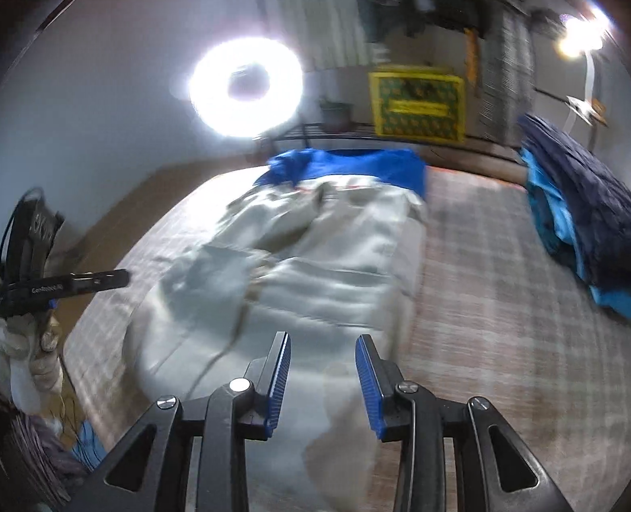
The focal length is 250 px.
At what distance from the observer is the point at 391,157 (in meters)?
0.429

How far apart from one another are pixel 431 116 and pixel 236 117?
0.657 metres

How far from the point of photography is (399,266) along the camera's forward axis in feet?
0.785

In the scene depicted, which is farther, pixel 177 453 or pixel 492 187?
pixel 492 187

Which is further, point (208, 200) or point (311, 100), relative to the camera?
point (311, 100)

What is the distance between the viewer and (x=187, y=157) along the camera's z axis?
2.057 m

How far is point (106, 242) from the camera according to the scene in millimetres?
1286

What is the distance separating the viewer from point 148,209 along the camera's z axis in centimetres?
145.3

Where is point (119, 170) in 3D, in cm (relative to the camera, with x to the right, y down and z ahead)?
(-195.4, -90.0, 180.0)

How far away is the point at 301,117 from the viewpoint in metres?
1.095

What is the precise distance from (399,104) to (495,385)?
3.000 ft

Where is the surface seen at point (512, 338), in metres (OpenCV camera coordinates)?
(0.172, 0.068, 0.156)

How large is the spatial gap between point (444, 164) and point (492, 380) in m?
1.237

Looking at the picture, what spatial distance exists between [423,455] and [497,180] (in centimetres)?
50.2

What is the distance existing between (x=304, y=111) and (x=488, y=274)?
114.4cm

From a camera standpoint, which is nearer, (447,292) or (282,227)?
(447,292)

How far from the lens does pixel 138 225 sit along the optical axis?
1300 millimetres

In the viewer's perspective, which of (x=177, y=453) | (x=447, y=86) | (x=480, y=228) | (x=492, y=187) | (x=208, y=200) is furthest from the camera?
(x=447, y=86)

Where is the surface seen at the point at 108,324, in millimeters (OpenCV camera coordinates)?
(-317, 97, 269)

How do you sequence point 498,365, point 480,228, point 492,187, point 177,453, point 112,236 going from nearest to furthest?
point 177,453
point 498,365
point 480,228
point 492,187
point 112,236

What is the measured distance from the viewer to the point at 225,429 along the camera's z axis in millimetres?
50

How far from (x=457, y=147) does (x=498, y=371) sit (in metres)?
0.888

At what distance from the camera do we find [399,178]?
0.372m
